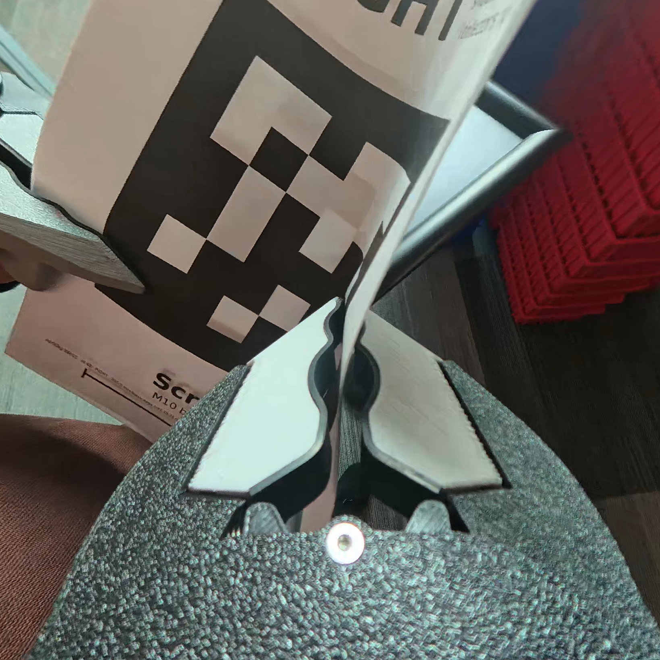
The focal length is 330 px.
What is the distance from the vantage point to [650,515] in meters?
0.941

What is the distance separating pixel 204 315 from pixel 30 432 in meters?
0.215

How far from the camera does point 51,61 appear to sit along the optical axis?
2069 mm

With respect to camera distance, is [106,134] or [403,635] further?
[106,134]

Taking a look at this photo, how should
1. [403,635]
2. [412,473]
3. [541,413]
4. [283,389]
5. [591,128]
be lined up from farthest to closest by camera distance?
1. [541,413]
2. [591,128]
3. [283,389]
4. [412,473]
5. [403,635]

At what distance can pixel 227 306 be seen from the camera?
16.0 centimetres

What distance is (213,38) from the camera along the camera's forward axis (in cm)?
12.3

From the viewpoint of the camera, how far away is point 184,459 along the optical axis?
70 millimetres

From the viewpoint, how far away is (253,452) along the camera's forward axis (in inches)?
2.79

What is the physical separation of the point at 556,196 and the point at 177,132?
3.401ft

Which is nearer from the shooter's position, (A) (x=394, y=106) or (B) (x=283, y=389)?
(B) (x=283, y=389)

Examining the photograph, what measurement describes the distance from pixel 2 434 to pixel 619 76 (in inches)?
42.21

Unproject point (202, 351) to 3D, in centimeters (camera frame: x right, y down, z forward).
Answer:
(-6.5, 1.1, 17.0)

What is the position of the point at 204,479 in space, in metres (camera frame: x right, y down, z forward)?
(-0.025, 0.030, 0.066)

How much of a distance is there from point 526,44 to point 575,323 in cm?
90.7

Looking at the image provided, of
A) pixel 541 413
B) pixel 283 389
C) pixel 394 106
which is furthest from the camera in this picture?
pixel 541 413

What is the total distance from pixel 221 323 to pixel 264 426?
98mm

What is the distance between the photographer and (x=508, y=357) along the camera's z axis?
1.156 metres

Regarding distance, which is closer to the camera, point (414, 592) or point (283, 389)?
point (414, 592)

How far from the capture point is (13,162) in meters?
0.153

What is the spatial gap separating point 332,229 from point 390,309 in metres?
1.167

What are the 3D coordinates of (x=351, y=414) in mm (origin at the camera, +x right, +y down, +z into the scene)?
(81, 311, 1176)

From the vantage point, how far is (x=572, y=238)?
0.813 m
